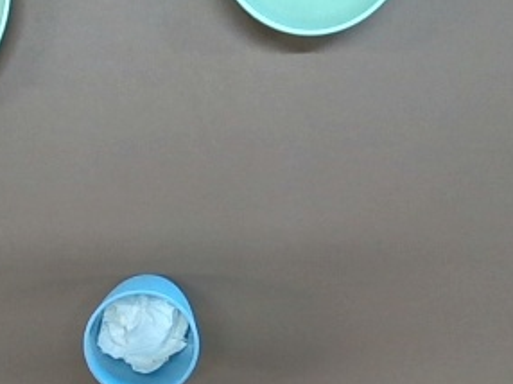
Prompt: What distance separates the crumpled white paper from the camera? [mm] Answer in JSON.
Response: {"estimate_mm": 514}

